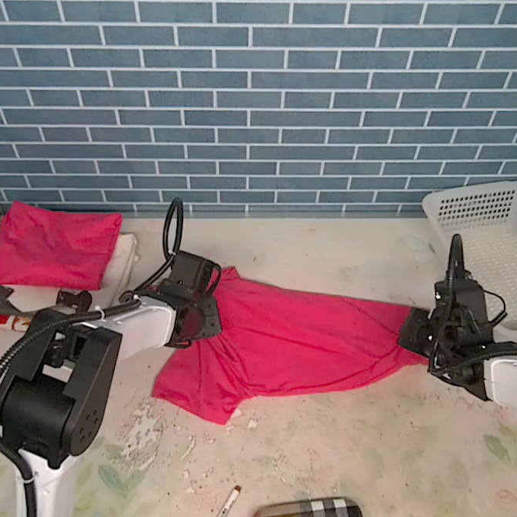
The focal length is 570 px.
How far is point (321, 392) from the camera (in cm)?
96.9
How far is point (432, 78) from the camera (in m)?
1.02
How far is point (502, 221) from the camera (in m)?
1.20
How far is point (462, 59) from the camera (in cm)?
99.3
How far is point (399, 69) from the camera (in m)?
1.00
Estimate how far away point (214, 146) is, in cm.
112.7
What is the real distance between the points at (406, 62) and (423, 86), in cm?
6.2
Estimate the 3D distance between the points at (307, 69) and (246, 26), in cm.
13.3
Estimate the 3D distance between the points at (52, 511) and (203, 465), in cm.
33.1
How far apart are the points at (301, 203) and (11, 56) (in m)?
0.63
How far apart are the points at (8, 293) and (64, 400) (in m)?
0.53
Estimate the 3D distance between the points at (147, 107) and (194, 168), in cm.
16.6
